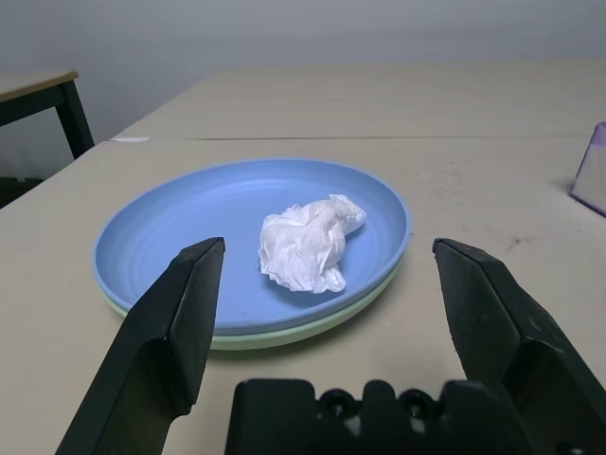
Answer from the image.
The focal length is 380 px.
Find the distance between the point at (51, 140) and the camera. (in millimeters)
From the viewpoint of this photo, the point at (51, 140) is 1780 millimeters away.
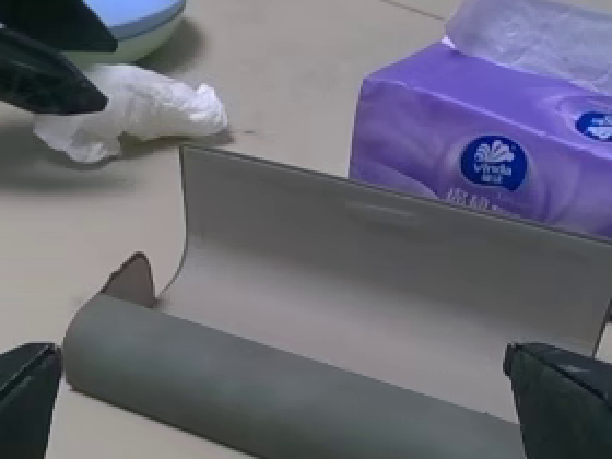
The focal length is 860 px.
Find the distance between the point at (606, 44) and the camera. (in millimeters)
From the viewpoint of this photo, the point at (606, 44) is 366 millimeters away.
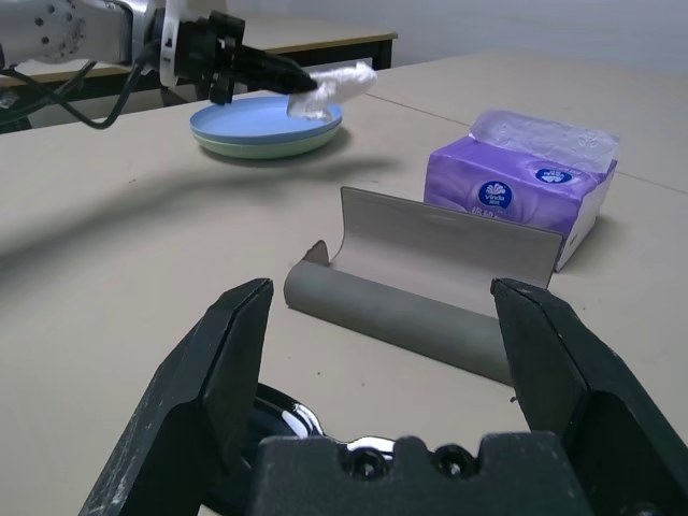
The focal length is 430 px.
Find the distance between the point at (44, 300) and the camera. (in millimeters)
From the viewpoint of this photo, the point at (44, 300) is 285 millimeters away.
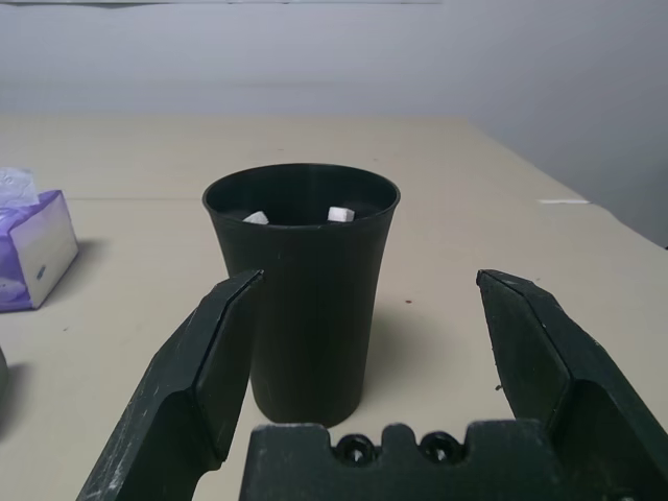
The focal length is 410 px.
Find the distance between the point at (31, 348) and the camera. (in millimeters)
From the viewpoint of this photo, the point at (31, 348) is 266 millimeters away.
